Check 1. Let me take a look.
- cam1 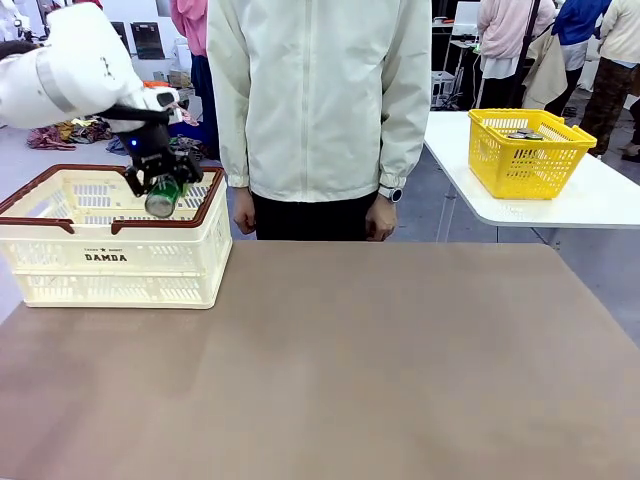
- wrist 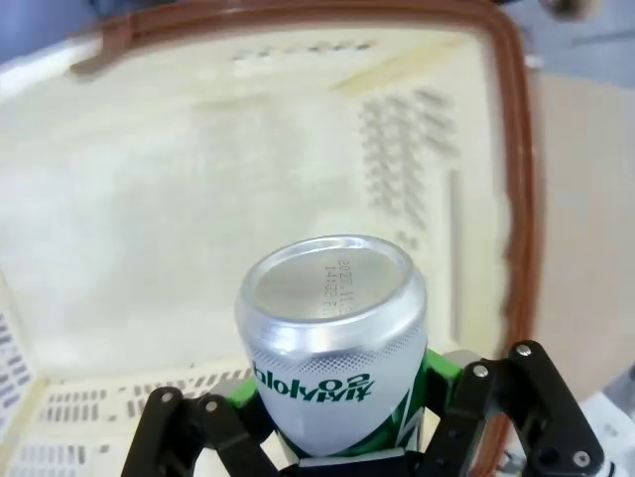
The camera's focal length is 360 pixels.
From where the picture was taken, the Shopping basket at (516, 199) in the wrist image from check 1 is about 123 mm away.
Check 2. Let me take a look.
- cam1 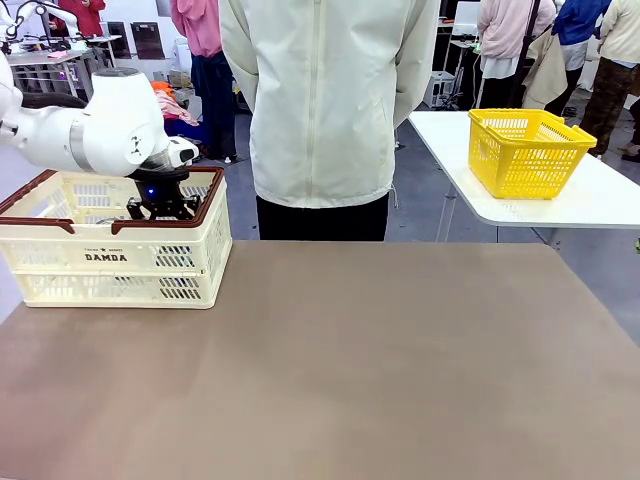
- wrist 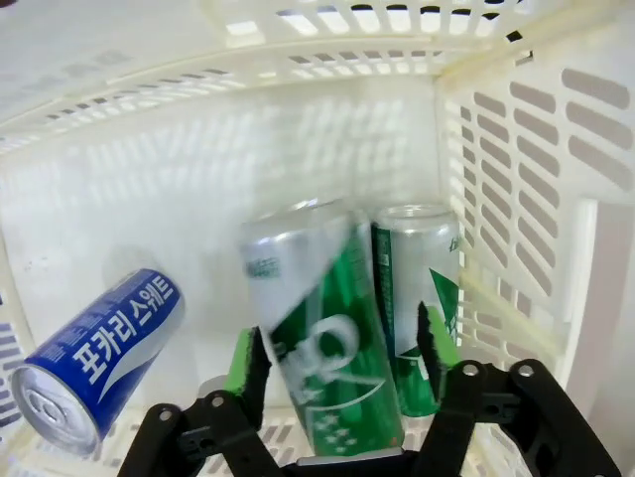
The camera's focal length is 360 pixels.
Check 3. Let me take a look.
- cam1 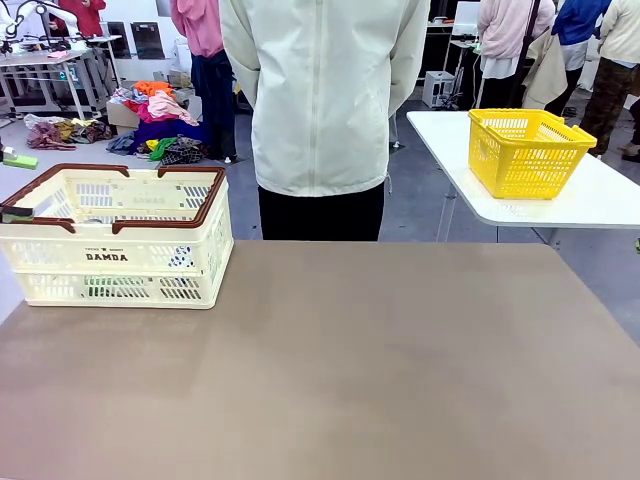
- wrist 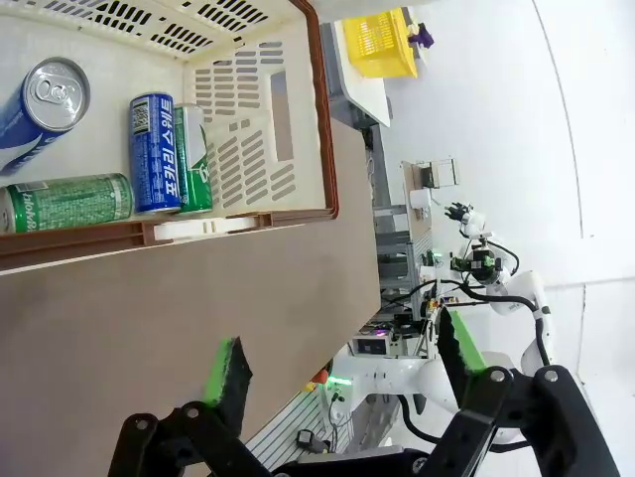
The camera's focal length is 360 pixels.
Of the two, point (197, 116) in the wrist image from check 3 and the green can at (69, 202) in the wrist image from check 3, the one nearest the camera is the green can at (69, 202) in the wrist image from check 3.
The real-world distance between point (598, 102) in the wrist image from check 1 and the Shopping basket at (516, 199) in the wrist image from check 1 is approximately 436 mm.
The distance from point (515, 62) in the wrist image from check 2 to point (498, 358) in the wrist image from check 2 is 146 mm.
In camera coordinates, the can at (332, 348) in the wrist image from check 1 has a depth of 84 mm.
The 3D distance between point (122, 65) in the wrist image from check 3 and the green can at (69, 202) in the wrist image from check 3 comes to 203 mm.
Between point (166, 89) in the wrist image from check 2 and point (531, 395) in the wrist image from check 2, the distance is 207 mm.
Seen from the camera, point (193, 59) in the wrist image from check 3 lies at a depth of 435 mm.
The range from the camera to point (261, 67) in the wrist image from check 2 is 154 mm.
